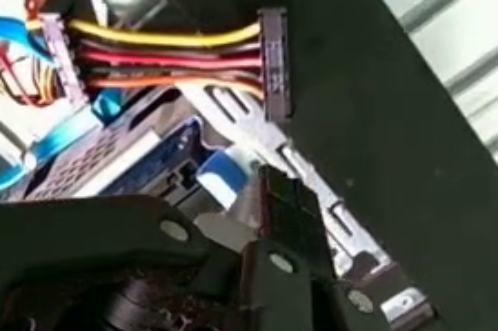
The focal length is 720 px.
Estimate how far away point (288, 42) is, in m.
0.162
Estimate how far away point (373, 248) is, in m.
0.198
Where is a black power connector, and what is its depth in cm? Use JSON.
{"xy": [269, 55], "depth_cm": 14.9}
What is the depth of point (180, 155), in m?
0.203
